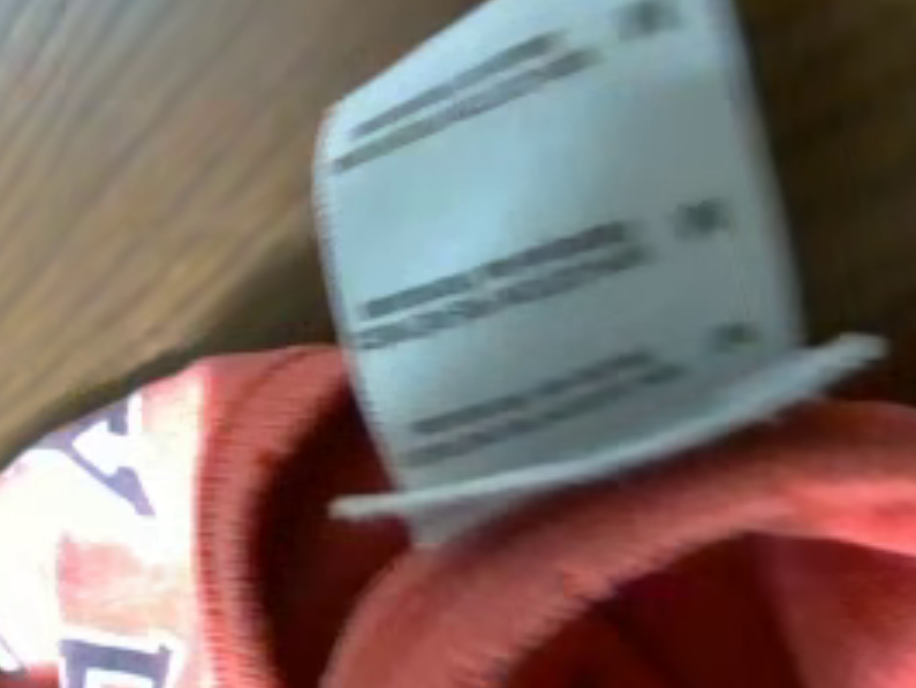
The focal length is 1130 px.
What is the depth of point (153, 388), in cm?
13.8
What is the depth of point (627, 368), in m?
0.083
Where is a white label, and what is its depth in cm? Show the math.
Pixel: (565, 309)
Edges: (452, 27), (623, 469)
Size in pixels = sqrt((623 - 452)^2 + (469 - 27)^2) = 474 px
Real size ≈ 3.6 cm
Depth = focal length * real size / size in pixels = 1130 * 3.6 / 474 = 8.6 cm
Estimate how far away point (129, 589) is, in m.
0.156
